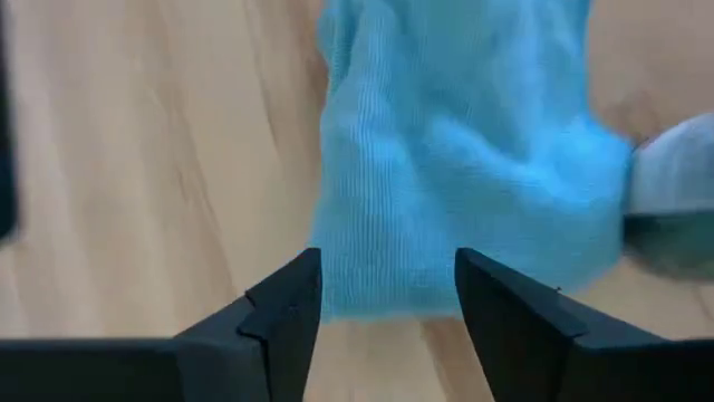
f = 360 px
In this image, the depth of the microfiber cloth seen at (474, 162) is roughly 13.5 cm.
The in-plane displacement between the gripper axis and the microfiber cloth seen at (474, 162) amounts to 3.3 cm to the right and 2.4 cm up.
